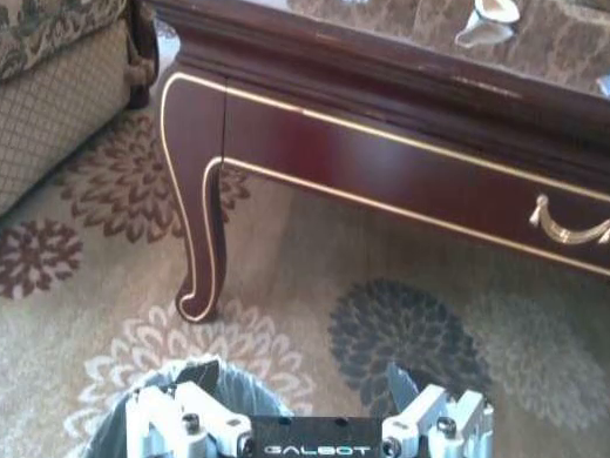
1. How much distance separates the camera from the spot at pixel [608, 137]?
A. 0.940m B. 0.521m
B.
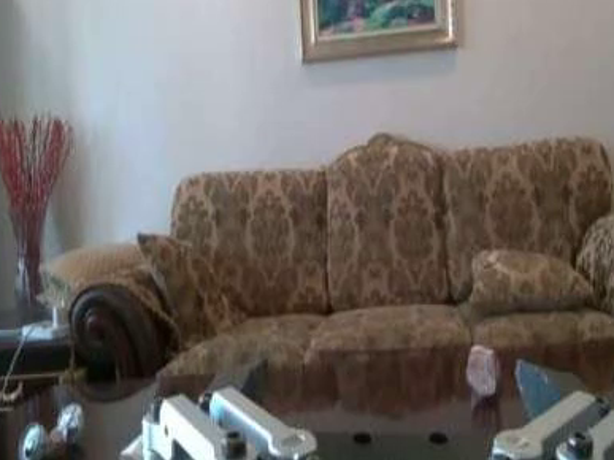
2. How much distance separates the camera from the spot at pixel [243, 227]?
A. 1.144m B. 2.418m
B.
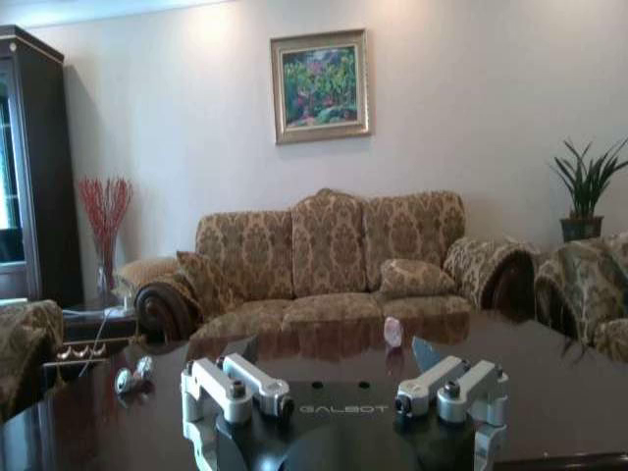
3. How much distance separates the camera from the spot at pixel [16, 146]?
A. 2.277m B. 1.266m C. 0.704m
A.
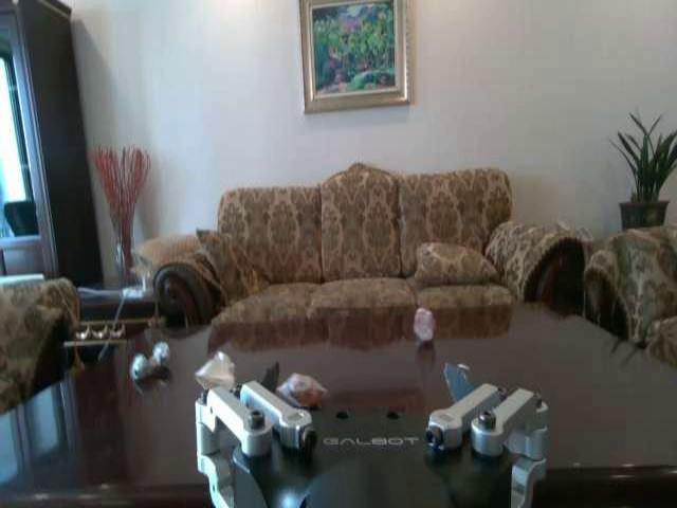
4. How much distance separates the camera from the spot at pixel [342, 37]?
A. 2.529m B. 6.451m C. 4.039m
A.
